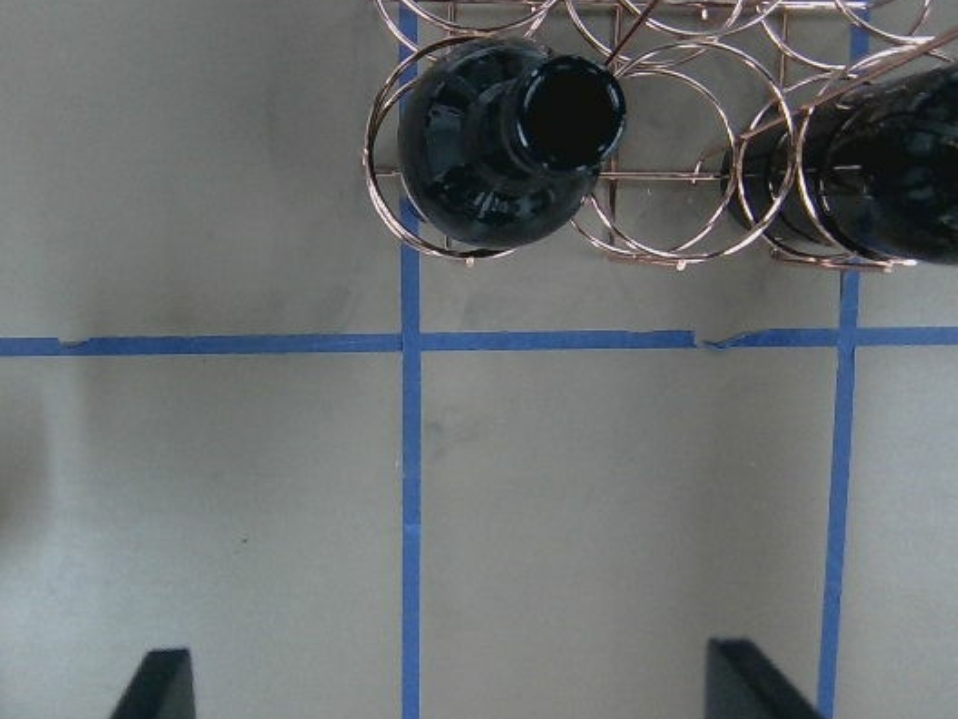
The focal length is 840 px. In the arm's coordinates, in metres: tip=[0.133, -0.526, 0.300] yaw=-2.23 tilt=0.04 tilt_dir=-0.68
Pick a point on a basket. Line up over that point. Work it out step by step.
Basket: pixel (650, 26)
Spot straight below the gripper: (405, 430)
Offset right in the picture ≈ 0.131 m
Offset up in the picture ≈ 0.210 m
Picture right, in the arm's axes = (cos(yaw), sin(yaw)) = (cos(-2.23), sin(-2.23)) = (-0.612, -0.790)
Picture up, in the arm's axes = (-sin(yaw), cos(yaw)) = (0.790, -0.612)
Move = offset right × picture right + offset up × picture up = 0.131 × (-0.612, -0.790) + 0.210 × (0.790, -0.612) = (0.086, -0.232) m
Goal = tip + move = (0.133, -0.526) + (0.086, -0.232) = (0.219, -0.758) m
Length of the move = √(0.086² + (-0.232)²) = 0.247 m
Lined up before moving (within 0.02 m)? 0.247 ≥ 0.02, so no
